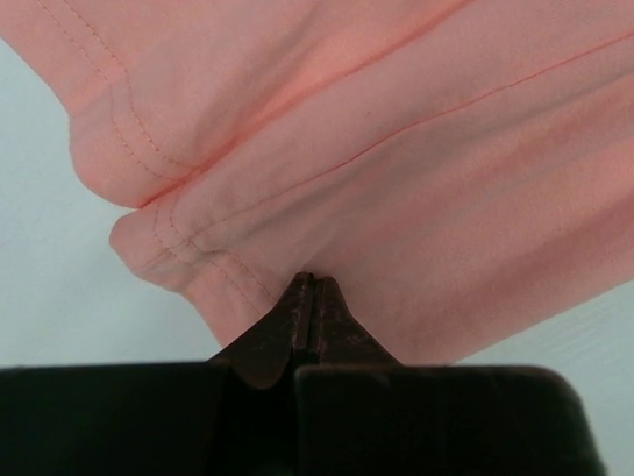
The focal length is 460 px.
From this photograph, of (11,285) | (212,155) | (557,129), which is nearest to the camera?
(557,129)

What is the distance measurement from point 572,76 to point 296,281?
9.4 centimetres

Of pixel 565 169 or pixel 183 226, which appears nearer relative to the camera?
pixel 565 169

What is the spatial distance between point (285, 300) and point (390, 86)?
64mm

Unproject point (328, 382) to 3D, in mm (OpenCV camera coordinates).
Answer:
(1, 11, 34)

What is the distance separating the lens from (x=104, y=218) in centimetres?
15.8

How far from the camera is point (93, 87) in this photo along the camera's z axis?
0.467 feet

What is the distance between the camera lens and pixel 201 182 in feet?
0.47

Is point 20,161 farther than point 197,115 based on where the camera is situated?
Yes

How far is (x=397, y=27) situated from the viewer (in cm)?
12.3

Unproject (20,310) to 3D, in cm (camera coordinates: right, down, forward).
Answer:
(-11.7, 2.8, 18.3)

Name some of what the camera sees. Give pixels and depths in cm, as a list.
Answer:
- cloth (369, 122): 12.7 cm

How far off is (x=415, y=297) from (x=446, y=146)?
4.9cm

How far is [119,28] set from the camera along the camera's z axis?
0.14 m

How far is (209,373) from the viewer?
37 millimetres

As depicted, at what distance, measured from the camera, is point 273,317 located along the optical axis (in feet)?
0.34

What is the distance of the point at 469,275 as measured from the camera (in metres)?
0.14

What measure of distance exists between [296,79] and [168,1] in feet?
0.14
